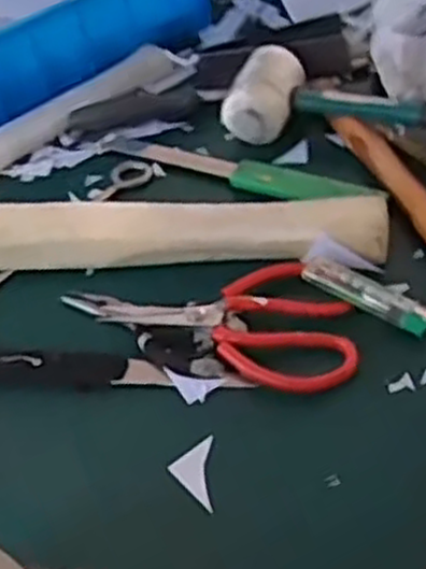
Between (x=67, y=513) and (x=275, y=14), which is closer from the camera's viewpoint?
(x=67, y=513)

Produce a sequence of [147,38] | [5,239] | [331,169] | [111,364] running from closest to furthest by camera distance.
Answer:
[111,364], [5,239], [331,169], [147,38]

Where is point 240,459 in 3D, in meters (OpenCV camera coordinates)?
(0.015, 0.098, 0.472)

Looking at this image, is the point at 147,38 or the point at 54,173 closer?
the point at 54,173

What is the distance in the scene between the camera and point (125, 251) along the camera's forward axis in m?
0.59

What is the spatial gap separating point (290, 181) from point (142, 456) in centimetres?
23.8

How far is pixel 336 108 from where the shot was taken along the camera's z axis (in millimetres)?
644

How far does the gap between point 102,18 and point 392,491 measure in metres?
0.47

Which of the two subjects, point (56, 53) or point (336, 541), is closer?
point (336, 541)

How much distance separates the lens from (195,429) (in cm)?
48.9

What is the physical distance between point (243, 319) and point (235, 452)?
0.10 m

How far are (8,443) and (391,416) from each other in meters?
0.22

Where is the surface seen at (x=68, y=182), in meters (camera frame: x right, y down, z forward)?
(-0.108, -0.076, 0.667)

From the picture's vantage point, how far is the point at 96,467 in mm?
475

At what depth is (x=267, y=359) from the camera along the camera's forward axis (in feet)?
1.67

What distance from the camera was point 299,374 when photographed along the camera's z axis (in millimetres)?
500

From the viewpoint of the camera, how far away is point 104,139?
2.286 feet

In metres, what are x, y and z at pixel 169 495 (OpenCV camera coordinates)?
(-0.024, 0.115, 0.462)

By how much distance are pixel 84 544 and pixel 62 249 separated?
21.8 centimetres

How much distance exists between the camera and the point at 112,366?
524mm

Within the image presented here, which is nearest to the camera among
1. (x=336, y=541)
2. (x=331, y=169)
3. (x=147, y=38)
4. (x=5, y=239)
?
(x=336, y=541)

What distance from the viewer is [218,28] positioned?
30.88 inches

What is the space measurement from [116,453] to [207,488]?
56 millimetres
